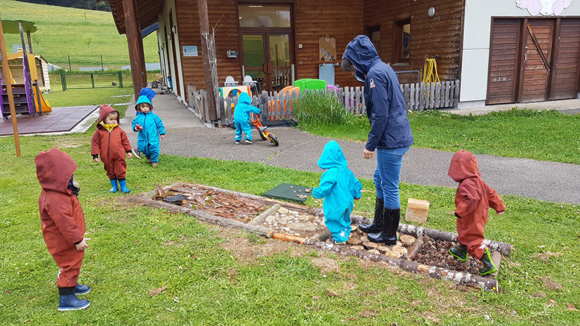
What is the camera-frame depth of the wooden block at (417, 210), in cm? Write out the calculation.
Edges: (418, 199), (415, 222)
Physical span across the view ≈ 26.1 cm
Span in pixels = sqrt((418 - 415)^2 + (222 - 199)^2) = 23 px
Focal length ≈ 390 px
Distance from the camera = focal length * physical span / span in pixels = 390 * 26.1 / 23 = 442.6 cm
